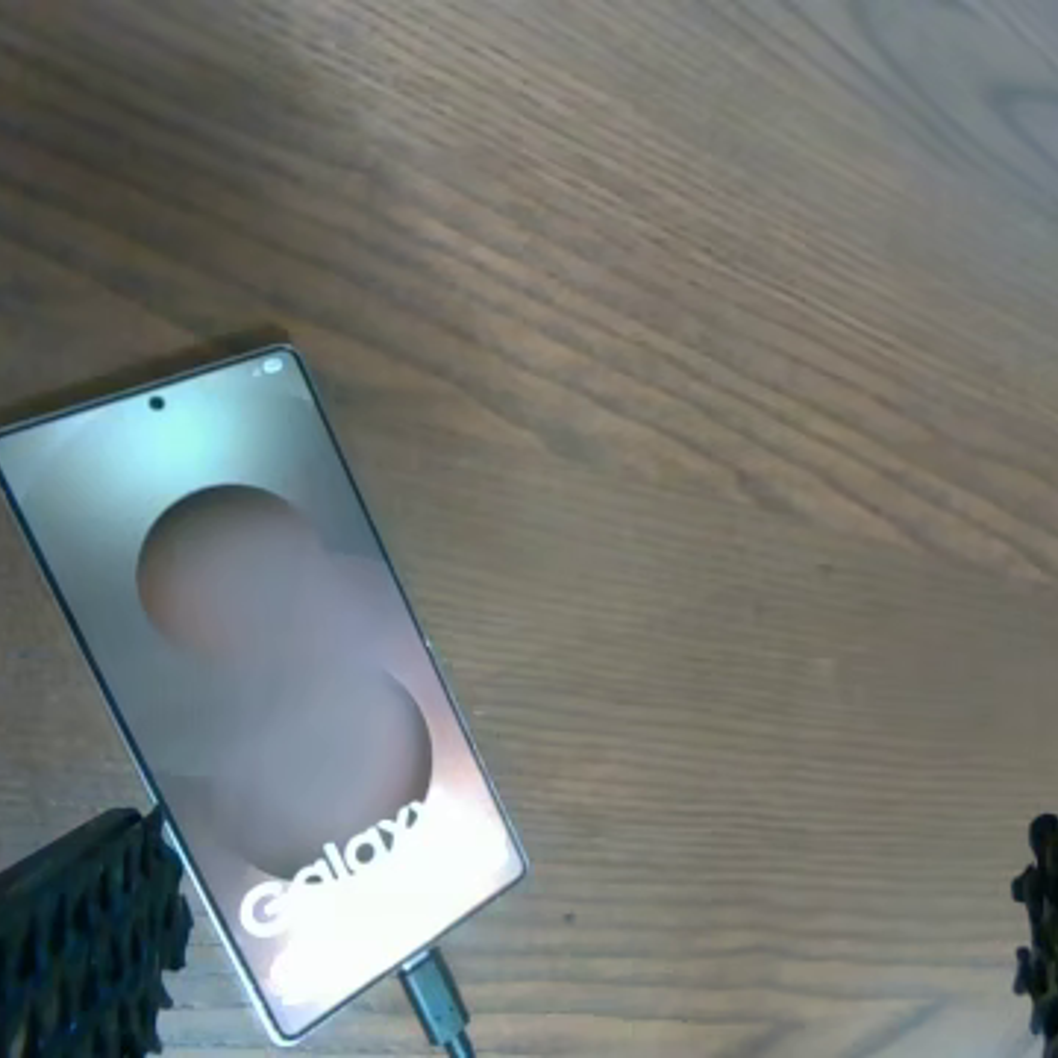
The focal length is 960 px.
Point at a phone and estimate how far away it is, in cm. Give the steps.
Pixel: (183, 498)
Edge pixels: (134, 388), (405, 959)
Apparent size = sqrt((405 - 134)**2 + (959 - 388)**2) = 632 px
Real size ~ 16.0 cm
Distance = focal length * real size / apparent size = 960 * 16.0 / 632 = 24.3 cm
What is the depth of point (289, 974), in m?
0.233
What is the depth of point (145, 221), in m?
0.247
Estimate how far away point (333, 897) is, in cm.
24.1
